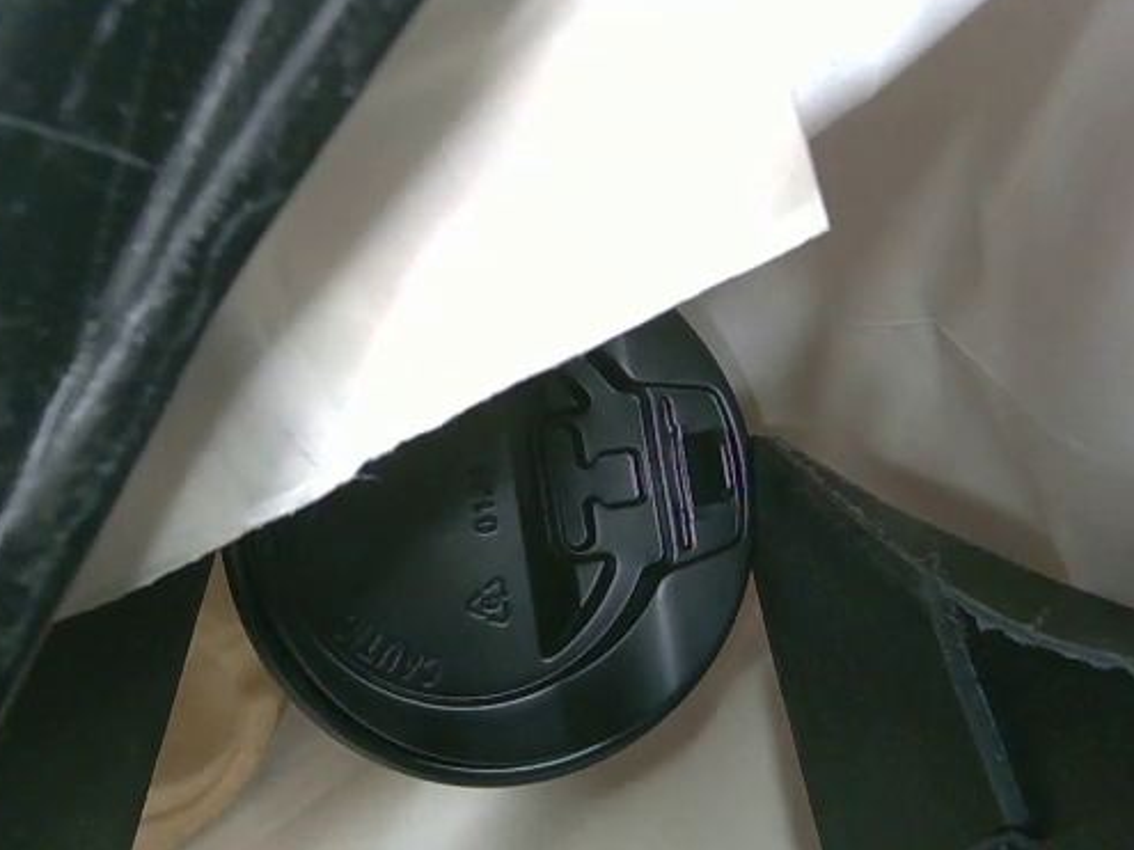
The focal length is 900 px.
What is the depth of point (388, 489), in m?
0.13
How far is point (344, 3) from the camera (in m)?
0.04
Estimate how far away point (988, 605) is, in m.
0.08
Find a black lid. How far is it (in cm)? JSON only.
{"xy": [502, 603], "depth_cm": 12.7}
